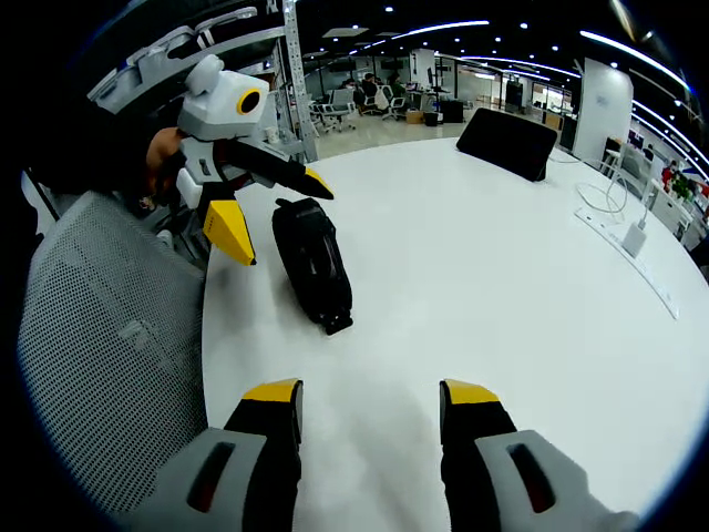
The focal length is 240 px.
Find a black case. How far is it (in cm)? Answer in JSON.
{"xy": [304, 232], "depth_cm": 16.3}
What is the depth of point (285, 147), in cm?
85.6
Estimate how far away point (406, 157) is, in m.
0.465
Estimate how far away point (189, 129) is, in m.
0.131
